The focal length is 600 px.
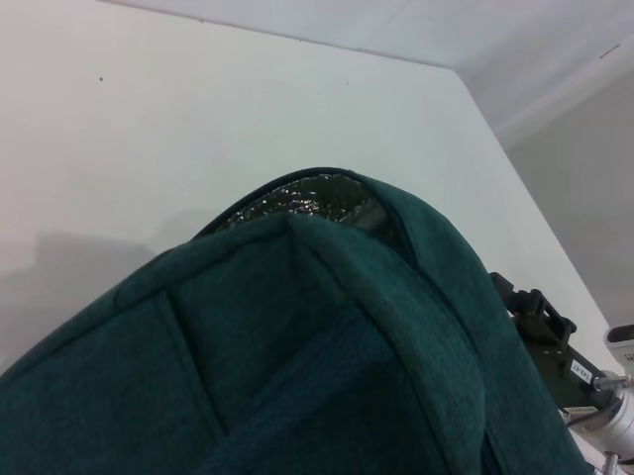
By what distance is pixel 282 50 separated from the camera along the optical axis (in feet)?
1.88

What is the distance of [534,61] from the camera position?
3.378 ft

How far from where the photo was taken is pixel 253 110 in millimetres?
501

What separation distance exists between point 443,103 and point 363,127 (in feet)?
0.74

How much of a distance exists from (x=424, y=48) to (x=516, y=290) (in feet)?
1.05

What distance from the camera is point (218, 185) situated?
1.408 ft

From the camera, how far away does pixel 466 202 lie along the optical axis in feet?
2.33

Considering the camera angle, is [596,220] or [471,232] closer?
[471,232]

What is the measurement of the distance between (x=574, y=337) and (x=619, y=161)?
0.94 m

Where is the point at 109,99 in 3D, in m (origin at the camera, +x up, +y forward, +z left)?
(0.092, 0.394, 0.131)

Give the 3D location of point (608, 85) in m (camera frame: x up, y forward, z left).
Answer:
(0.383, 1.503, -0.734)

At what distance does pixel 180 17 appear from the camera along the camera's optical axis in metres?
0.49

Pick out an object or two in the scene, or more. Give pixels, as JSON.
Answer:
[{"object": "bag", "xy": [298, 346]}]

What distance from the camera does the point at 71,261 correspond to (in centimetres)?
32.2

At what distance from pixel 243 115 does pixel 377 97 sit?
23.3cm

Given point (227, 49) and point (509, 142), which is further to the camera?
point (509, 142)

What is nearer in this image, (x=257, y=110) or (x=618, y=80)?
(x=257, y=110)

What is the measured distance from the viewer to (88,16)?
0.42 m
